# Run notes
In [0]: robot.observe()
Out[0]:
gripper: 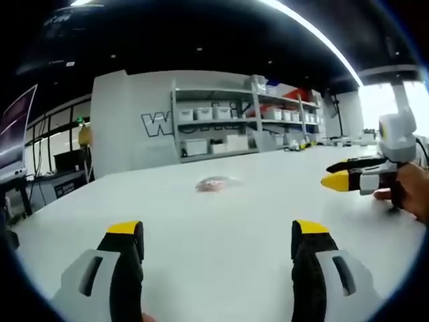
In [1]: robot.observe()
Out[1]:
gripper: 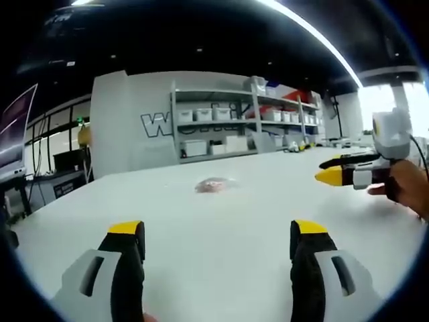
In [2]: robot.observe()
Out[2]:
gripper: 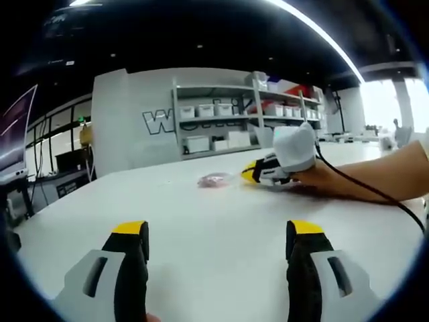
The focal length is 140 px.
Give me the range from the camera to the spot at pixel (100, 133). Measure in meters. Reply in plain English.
The spot at pixel (100, 133) sits about 2.10 m away.
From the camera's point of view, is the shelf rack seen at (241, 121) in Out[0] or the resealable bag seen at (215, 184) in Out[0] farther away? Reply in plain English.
I think the shelf rack.
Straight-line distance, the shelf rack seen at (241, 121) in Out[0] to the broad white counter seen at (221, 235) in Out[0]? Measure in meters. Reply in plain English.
2.81 m or so.
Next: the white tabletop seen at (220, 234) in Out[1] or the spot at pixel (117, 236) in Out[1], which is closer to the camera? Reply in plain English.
Looks like the spot at pixel (117, 236) in Out[1].
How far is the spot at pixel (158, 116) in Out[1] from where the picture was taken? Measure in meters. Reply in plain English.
2.69 m or so.
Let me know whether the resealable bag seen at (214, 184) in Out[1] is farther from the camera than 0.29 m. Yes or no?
yes
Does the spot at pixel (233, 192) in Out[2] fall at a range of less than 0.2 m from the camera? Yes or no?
no
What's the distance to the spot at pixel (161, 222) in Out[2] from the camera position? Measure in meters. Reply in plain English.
The spot at pixel (161, 222) in Out[2] sits about 0.20 m away.
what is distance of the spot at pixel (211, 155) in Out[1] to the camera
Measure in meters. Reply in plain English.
I'd estimate 2.62 m.
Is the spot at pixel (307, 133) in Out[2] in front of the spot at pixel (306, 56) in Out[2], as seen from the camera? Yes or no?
yes
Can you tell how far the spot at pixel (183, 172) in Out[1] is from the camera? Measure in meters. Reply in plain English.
I'd say 0.72 m.
